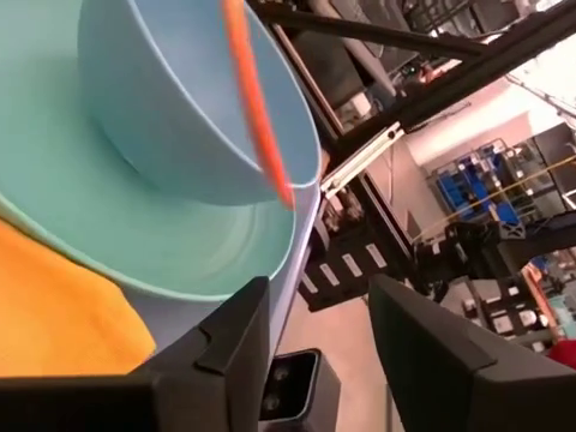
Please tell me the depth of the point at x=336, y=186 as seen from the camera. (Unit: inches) 19.5 in
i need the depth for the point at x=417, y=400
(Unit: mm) 78 mm
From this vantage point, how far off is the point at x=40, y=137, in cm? 17.3 cm
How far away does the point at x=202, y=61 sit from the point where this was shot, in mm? 252 mm
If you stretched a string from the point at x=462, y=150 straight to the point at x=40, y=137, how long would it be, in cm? 530.1 cm
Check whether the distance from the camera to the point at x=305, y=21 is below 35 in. yep
